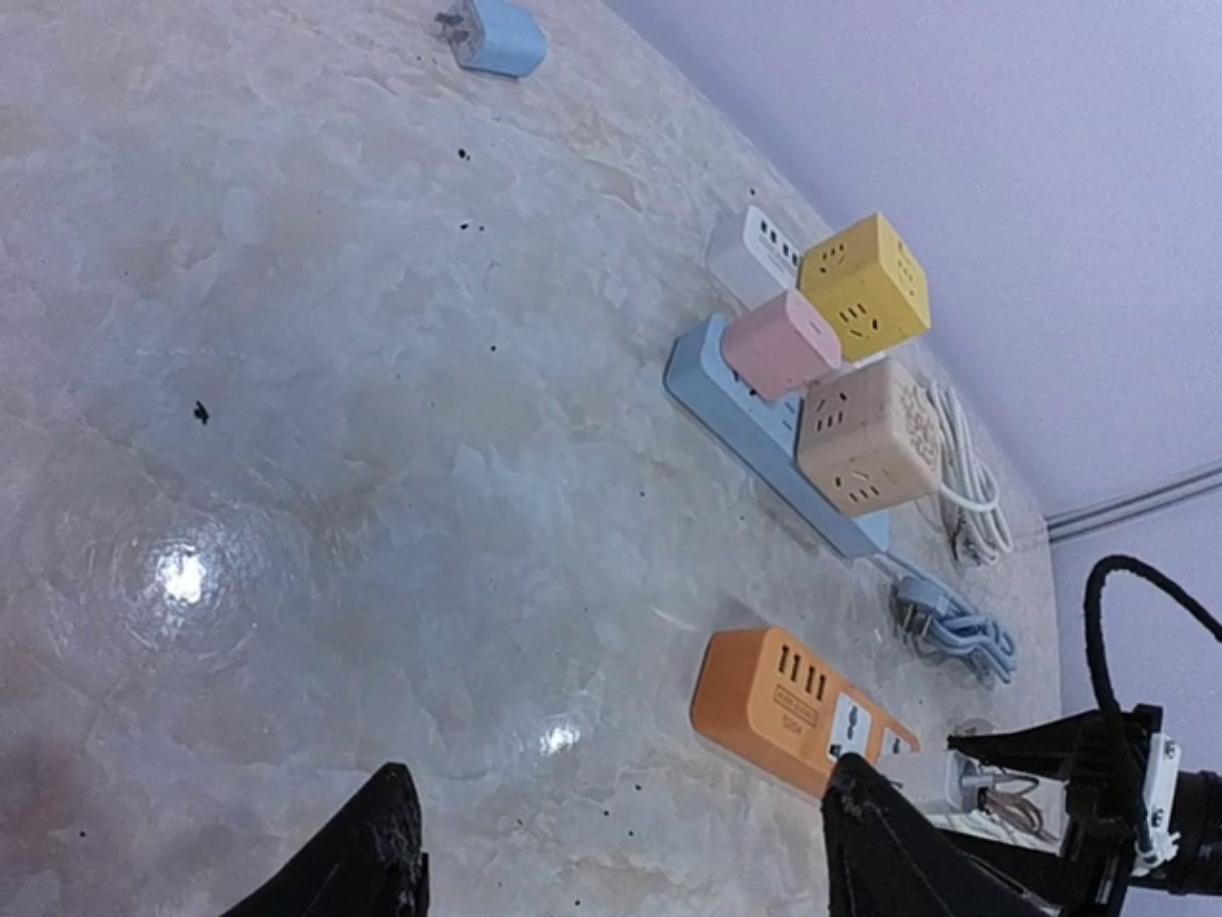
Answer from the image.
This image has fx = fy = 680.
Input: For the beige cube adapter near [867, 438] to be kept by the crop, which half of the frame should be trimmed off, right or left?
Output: Left.
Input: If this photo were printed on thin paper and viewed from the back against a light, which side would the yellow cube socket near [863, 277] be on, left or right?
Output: Left.
